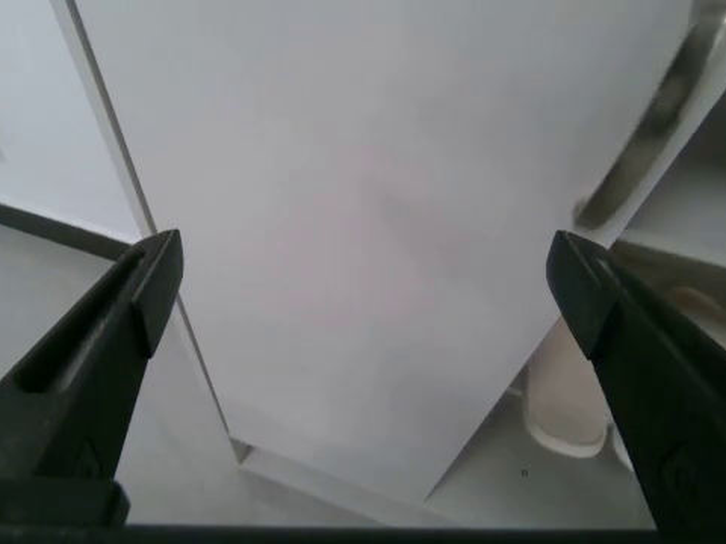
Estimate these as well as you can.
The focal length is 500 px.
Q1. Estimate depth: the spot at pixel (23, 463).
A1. About 6.5 cm from the camera.

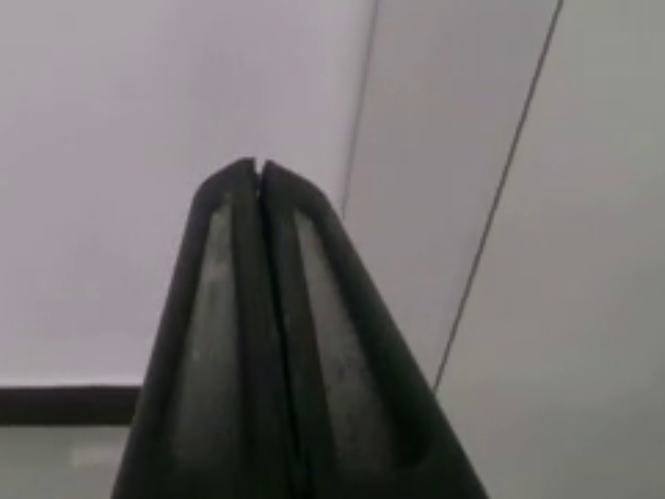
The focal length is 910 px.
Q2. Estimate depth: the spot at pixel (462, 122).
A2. About 56.0 cm from the camera.

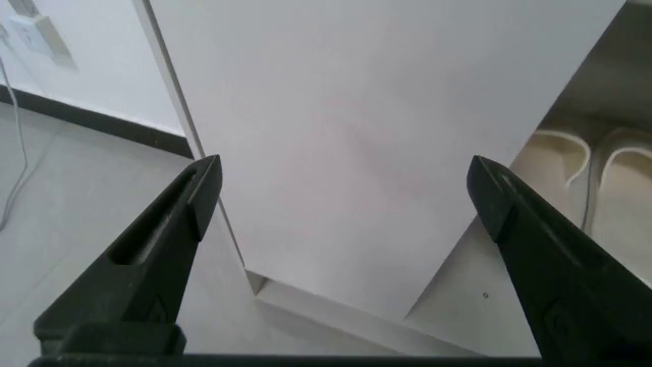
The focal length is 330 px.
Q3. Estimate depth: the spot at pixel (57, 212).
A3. About 78.8 cm from the camera.

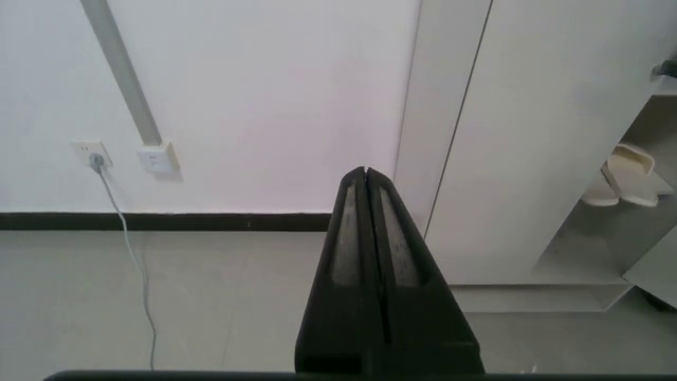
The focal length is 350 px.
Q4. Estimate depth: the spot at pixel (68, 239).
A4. About 101.9 cm from the camera.

